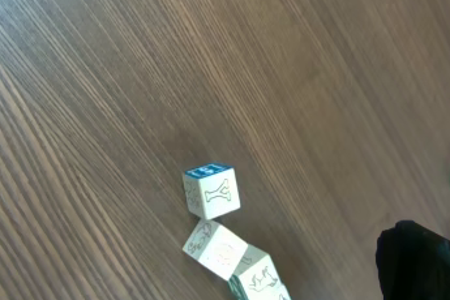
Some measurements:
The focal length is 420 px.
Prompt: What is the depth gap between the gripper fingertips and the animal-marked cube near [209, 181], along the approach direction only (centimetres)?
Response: Approx. 16.8 cm.

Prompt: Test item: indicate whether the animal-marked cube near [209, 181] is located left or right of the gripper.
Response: Right.

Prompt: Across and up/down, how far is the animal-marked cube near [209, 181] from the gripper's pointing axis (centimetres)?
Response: Right by 1.7 cm and down by 11.4 cm.

